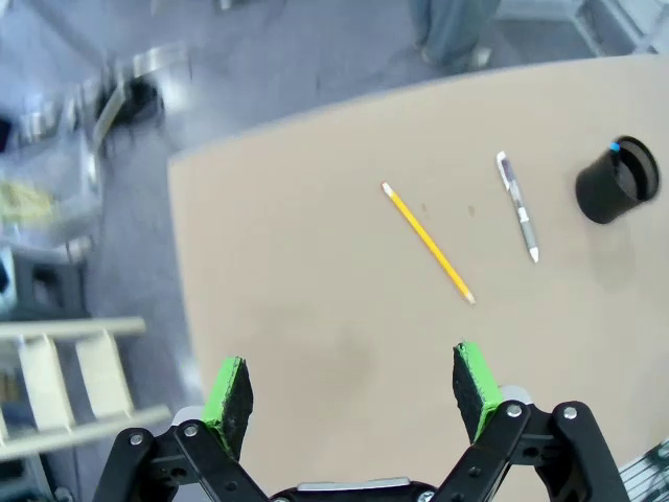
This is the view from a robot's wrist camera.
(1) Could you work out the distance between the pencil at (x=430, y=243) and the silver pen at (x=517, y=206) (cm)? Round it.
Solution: 12 cm
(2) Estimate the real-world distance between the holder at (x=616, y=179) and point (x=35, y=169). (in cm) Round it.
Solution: 221 cm
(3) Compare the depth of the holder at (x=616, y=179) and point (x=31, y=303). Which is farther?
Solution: point (x=31, y=303)
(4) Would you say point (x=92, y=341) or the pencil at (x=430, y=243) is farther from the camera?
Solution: point (x=92, y=341)
